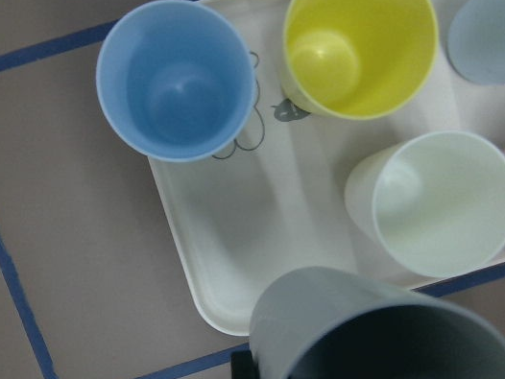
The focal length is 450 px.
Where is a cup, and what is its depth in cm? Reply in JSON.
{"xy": [176, 82], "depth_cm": 29.0}
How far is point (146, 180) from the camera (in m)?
0.302
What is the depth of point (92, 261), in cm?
30.7
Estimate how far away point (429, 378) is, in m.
0.166
